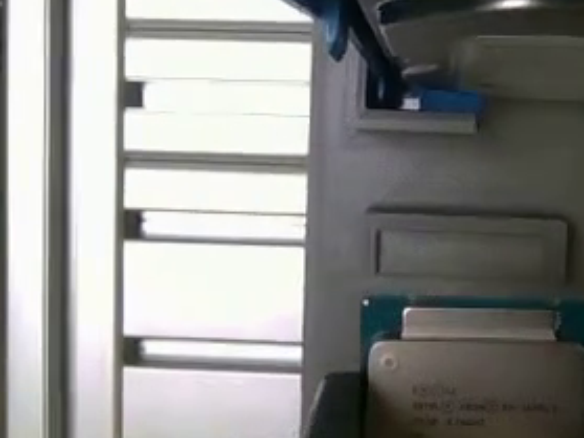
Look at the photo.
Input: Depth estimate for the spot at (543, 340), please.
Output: About 5.5 in.
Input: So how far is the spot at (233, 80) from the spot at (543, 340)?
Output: Roughly 5.7 in in a straight line.
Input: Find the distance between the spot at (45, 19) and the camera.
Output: The depth is 10.2 in.
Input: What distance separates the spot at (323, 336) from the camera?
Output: The spot at (323, 336) sits about 9.8 in away.
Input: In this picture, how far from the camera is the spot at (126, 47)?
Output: Its depth is about 10.2 in.
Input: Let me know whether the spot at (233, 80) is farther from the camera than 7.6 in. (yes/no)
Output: yes
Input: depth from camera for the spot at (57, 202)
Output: Close to 10.6 in.
